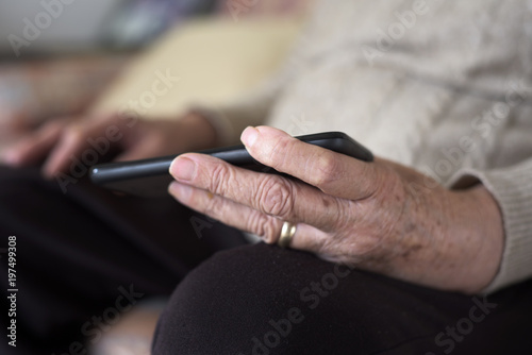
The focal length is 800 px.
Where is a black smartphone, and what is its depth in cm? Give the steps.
Pixel: (235, 155)
Endpoints: (93, 181), (367, 149)
Span in the image = √((367 − 93)² + (181 − 149)²) = 276 px
Real span ≈ 13.5 cm
Depth = focal length × real span ÷ span in the image = 800 × 13.5 ÷ 276 = 39.1 cm
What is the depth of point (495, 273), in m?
0.423
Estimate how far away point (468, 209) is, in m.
0.414
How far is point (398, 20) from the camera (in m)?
0.541
